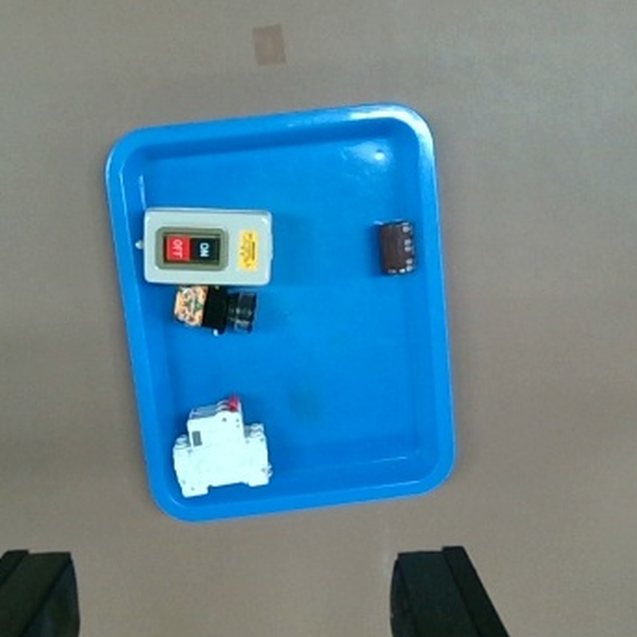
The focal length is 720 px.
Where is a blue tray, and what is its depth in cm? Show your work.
Location: (342, 374)
Opposite edges: (264, 117), (307, 506)
Size in pixels = sqrt((307 - 264)^2 + (506 - 117)^2) = 391 px
Physical size: about 32.9 cm
Distance from the camera = focal length * physical size / size in pixels = 720 * 32.9 / 391 = 60.6 cm
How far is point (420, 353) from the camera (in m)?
0.63
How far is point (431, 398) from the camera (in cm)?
62.3
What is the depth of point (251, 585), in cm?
67.0
